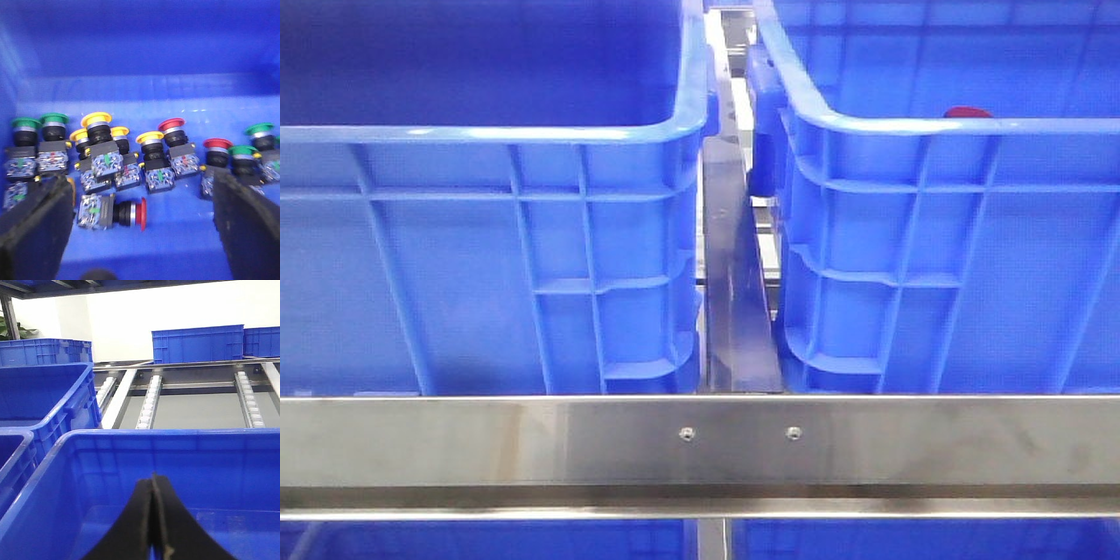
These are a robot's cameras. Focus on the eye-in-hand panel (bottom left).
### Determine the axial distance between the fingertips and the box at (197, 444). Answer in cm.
Around 31.2 cm to go.

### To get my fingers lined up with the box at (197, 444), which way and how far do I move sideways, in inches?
I'd say 2.8 in right.

